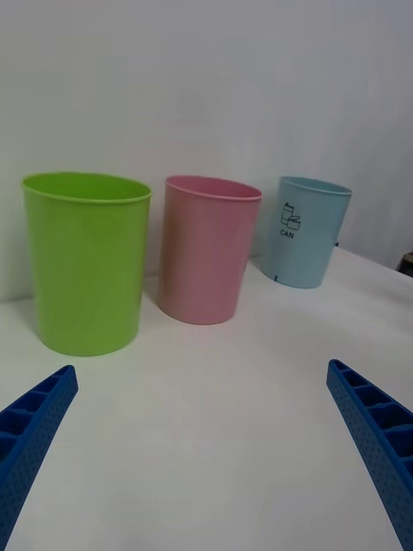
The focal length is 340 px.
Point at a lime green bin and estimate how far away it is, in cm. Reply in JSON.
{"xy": [84, 268], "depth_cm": 39.1}
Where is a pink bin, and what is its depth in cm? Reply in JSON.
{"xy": [204, 255], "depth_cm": 48.2}
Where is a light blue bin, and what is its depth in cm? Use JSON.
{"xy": [301, 233], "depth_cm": 65.1}
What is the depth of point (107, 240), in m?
0.385
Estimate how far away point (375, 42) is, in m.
0.774
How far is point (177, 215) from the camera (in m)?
0.478
